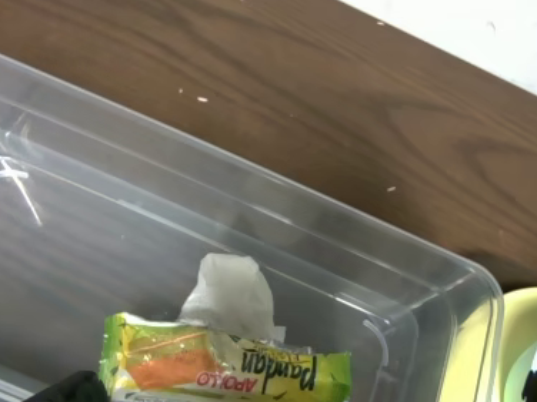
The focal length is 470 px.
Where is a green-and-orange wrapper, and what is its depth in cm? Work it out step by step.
Location: (227, 372)
Opposite edges: (101, 354), (347, 398)
Apparent span = √((347 - 101)² + (398 - 354)²) = 250 px
True span ≈ 13.1 cm
Distance from the camera = focal length · true span / apparent span = 470 · 13.1 / 250 = 24.6 cm
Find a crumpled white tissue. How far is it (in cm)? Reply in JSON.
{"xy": [233, 294], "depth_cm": 26.7}
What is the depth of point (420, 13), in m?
0.42
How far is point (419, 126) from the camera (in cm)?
39.6
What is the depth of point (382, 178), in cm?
36.5
